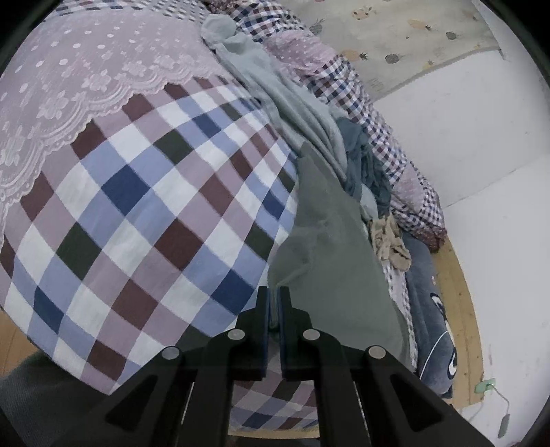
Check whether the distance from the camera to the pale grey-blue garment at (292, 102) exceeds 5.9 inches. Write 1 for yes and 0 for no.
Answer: 1
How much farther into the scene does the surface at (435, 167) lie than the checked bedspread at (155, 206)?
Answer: 41.2 inches
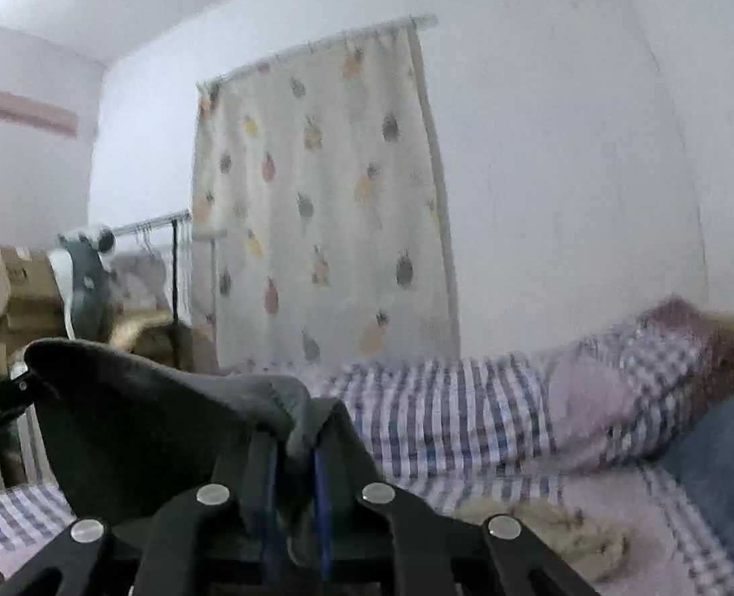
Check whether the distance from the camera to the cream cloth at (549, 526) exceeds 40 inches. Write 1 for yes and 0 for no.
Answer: 0
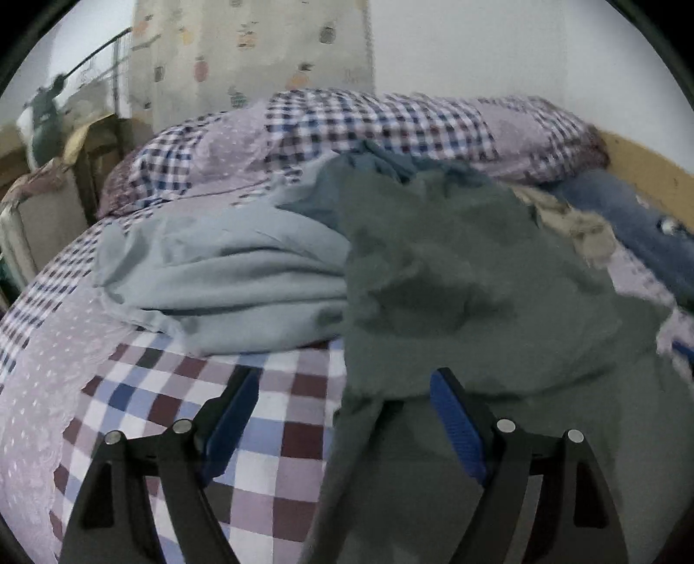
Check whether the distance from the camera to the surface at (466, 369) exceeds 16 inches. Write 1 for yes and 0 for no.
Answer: 0
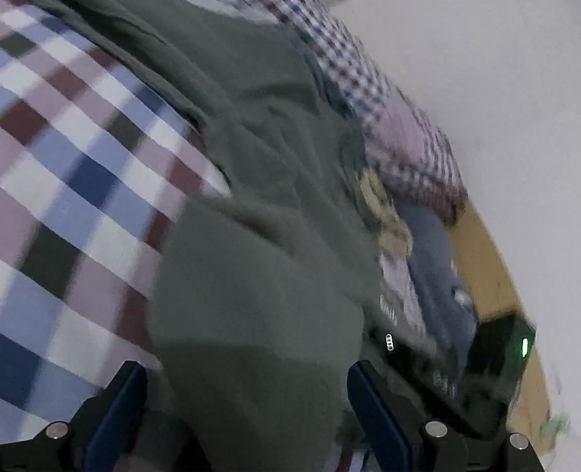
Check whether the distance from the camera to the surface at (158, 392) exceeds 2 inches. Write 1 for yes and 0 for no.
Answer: 1
